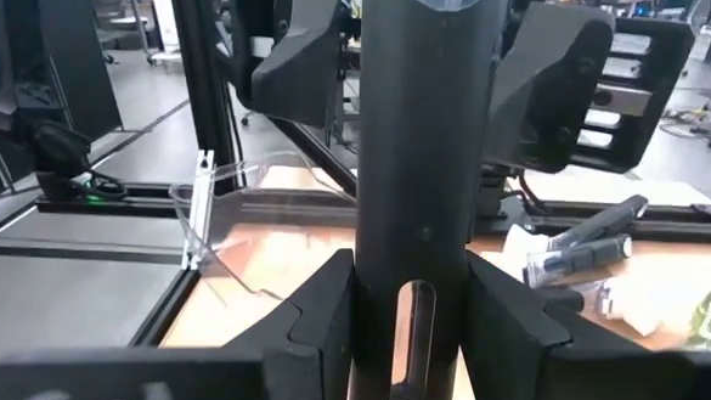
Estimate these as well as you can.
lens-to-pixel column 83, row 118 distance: 2.731 m
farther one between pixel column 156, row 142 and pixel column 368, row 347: pixel column 156, row 142
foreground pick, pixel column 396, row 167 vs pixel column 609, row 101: pixel column 396, row 167
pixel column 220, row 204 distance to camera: 0.553 m
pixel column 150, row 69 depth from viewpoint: 4.195 m
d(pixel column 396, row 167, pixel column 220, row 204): 0.513 m
